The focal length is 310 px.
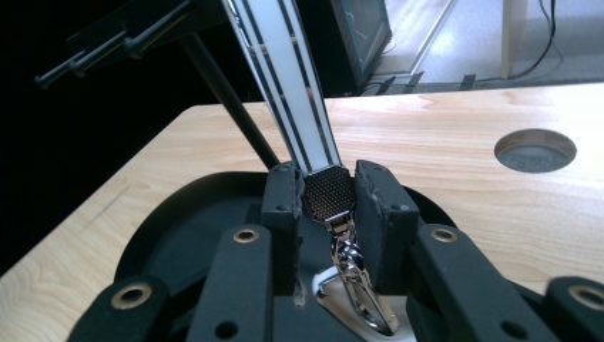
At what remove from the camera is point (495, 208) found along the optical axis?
0.21 metres

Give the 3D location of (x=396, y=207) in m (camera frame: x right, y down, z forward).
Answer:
(0.023, 0.009, 0.076)

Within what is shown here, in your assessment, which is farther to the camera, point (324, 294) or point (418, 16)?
point (418, 16)

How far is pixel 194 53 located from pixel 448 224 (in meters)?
0.19

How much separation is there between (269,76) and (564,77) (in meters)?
1.46

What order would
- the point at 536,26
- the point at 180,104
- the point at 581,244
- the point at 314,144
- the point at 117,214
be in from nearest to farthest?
1. the point at 314,144
2. the point at 581,244
3. the point at 117,214
4. the point at 180,104
5. the point at 536,26

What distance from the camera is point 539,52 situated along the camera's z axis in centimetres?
127.9

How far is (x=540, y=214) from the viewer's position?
0.20 metres

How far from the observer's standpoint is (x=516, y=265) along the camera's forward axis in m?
0.18

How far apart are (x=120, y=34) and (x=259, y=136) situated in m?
0.11

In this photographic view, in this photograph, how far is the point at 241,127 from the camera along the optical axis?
8.90 inches

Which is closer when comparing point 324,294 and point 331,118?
point 324,294

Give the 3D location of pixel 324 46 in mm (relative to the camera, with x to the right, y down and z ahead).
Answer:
(110, -604, 1503)

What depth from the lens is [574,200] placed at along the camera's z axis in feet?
0.64

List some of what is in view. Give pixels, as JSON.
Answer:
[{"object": "white striped strap", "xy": [285, 67]}]

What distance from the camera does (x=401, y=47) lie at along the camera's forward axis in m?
1.87

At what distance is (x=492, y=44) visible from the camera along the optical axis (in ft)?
4.98

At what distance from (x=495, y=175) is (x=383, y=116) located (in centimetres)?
13.6
